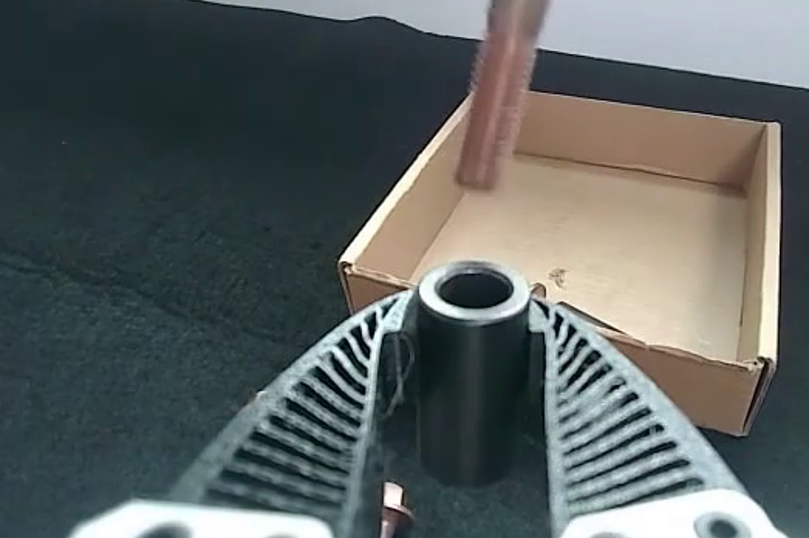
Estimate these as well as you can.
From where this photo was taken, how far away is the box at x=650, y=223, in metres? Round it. The box at x=650, y=223 sits about 0.34 metres away.
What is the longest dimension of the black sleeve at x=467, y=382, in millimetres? Probably 41 millimetres.
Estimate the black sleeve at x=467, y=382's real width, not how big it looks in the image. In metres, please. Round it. Something like 0.02 metres.
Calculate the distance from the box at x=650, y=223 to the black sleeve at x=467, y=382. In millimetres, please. Somewhere around 241 millimetres.
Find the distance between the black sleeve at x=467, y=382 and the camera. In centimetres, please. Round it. That's 12 centimetres.
